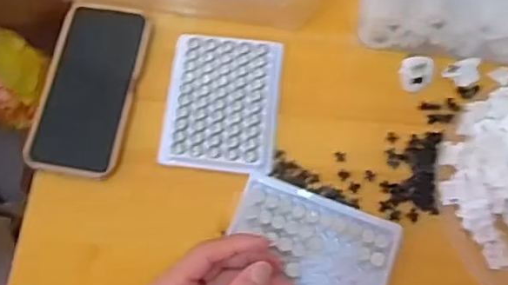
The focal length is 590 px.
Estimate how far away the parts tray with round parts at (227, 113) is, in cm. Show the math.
Opposite edges: (229, 37), (217, 171)
Actual span ≈ 12.2 cm
Span in the image = √((229 − 217)² + (171 − 37)²) = 135 px
Distance = focal length × actual span / span in the image = 590 × 12.2 / 135 = 53.3 cm
